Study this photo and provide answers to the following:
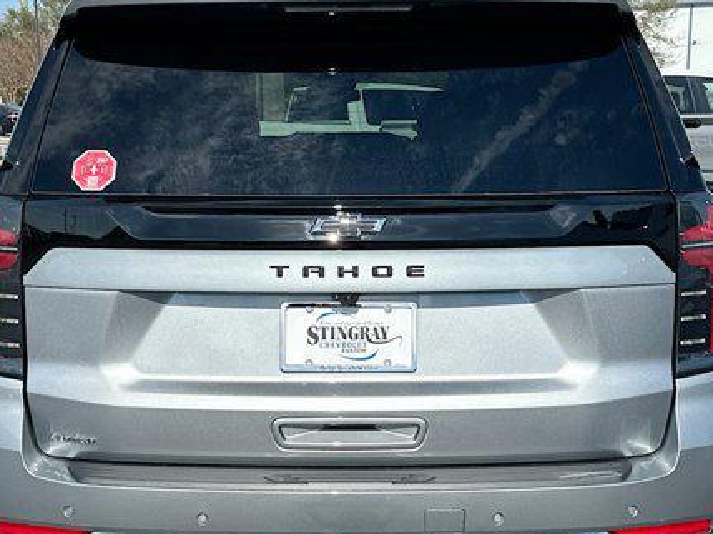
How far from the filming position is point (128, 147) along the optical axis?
2.81 m

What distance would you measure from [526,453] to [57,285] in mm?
1204

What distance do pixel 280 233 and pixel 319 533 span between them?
2.37 ft

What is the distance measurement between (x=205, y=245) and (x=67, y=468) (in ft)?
2.13

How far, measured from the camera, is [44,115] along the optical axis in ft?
9.43

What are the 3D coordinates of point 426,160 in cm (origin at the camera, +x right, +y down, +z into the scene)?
(17, -26, 281)

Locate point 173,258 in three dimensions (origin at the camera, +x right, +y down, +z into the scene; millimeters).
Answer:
(-435, -20, 2674)

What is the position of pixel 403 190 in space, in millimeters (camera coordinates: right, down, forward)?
(113, -186, 2762)

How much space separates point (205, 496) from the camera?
2657 mm

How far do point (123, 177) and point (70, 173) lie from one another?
0.45ft

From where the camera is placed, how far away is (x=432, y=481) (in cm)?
271

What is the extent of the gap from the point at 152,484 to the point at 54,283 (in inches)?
21.3

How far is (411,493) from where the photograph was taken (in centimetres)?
268

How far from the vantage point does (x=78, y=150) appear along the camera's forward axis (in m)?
2.82

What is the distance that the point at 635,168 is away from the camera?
2848 millimetres

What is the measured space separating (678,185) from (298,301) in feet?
3.29

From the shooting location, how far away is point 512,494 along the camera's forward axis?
268 cm

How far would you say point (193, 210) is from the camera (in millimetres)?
2705
